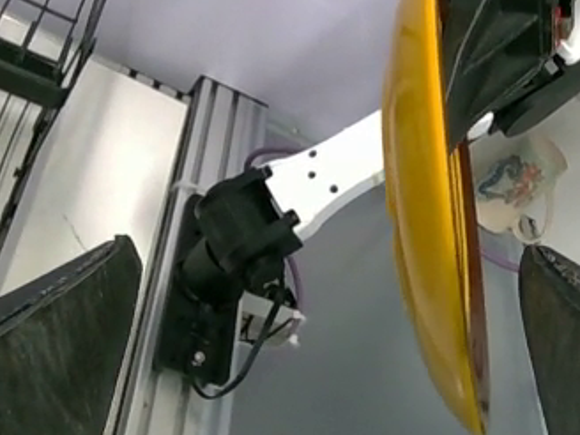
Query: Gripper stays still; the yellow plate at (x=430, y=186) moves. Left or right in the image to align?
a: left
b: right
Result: a
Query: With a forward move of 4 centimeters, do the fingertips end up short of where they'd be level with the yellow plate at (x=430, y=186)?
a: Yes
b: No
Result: b
